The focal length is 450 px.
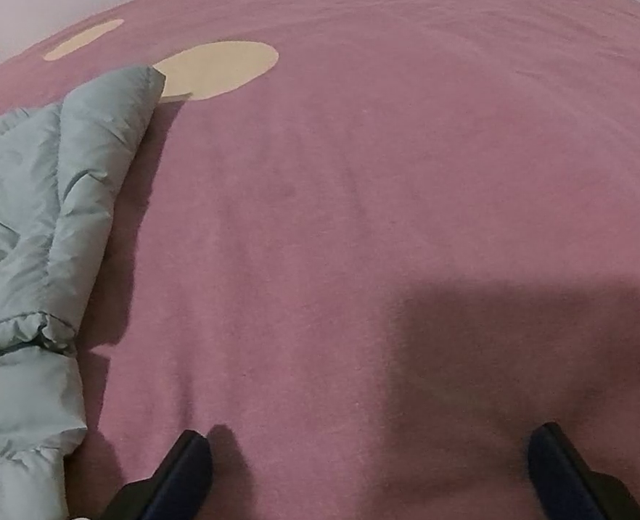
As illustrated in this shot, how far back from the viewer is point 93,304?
14.8 cm

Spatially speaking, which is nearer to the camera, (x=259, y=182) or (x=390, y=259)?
(x=390, y=259)

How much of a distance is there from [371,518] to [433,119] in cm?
17.3

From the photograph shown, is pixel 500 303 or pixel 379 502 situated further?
pixel 500 303

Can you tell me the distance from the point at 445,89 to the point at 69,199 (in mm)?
187

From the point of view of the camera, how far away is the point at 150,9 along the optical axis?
1.529ft

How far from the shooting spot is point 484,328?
12.1cm

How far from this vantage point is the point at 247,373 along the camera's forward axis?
12.1 cm

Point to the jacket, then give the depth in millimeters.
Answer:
(0, 267), 129 millimeters

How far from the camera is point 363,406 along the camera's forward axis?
0.361 ft

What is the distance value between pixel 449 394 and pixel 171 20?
453mm

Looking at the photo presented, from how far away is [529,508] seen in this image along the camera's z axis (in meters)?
0.084

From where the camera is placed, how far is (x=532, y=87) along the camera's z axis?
0.221 metres

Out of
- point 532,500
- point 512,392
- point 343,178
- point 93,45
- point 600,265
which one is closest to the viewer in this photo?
point 532,500

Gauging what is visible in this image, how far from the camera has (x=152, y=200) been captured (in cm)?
18.4

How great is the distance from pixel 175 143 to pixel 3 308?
12.3 cm

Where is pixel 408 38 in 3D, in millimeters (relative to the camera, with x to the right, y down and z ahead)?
(57, -156, 282)

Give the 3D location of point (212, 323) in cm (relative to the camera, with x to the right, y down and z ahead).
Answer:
(-3.3, 1.9, 13.5)
